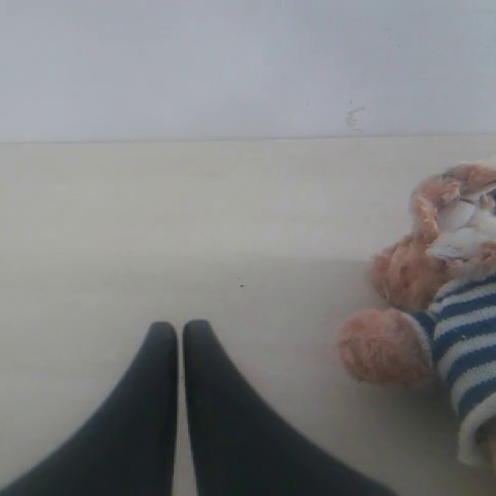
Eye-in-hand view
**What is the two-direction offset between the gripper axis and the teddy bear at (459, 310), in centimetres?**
15.8 right, 7.6 down

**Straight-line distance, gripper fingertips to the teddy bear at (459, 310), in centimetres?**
23.5

